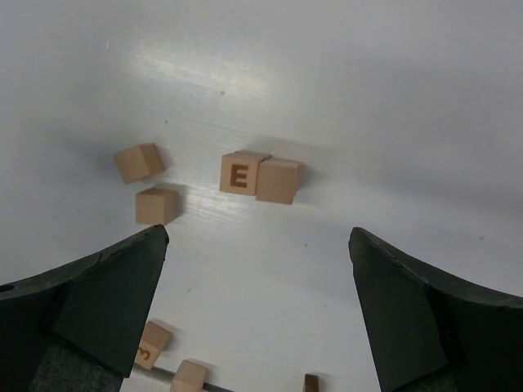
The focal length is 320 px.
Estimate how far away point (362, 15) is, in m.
0.28
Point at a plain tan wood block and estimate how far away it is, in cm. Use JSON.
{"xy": [139, 162], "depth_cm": 29.7}
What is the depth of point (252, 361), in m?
0.36
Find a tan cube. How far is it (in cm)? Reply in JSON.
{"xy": [155, 336], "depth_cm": 34.9}
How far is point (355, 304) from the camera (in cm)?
32.7
